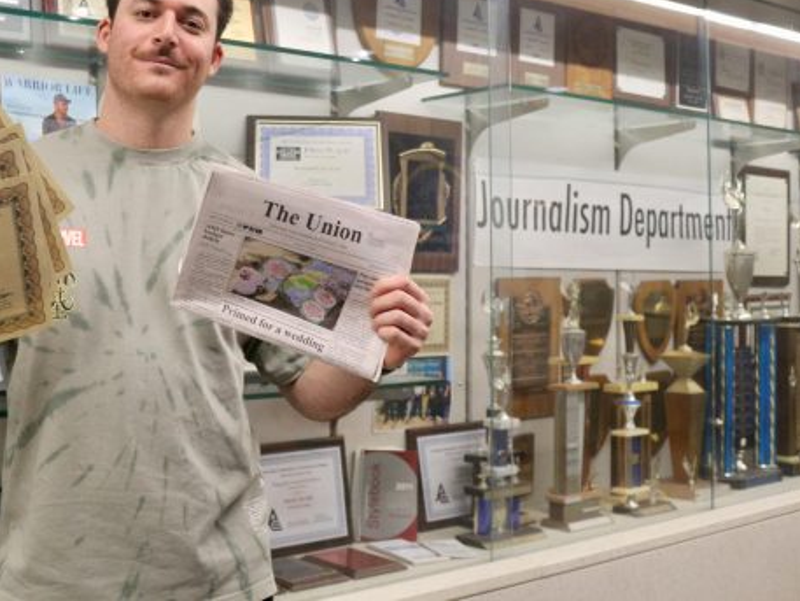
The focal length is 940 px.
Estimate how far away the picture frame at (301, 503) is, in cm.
201.4
